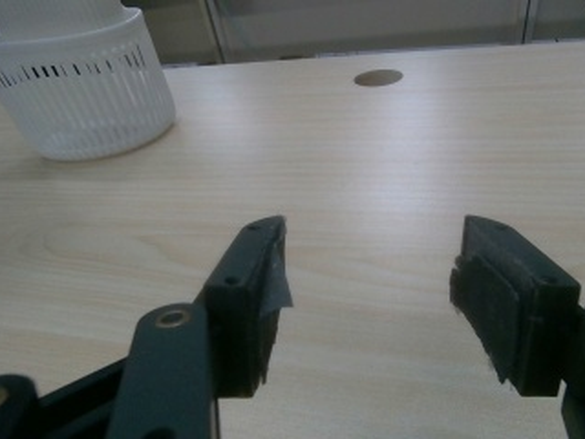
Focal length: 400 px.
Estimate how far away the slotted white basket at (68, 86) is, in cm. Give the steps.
Real span ≈ 9.7 cm
Opposite edges: (62, 37), (83, 158)
Span in pixels = sqrt((83 - 62)^2 + (158 - 37)^2) = 123 px
Depth = focal length * real span / span in pixels = 400 * 9.7 / 123 = 31.5 cm
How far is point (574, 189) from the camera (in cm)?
23.2
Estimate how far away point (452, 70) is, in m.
0.409
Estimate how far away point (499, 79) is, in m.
0.377
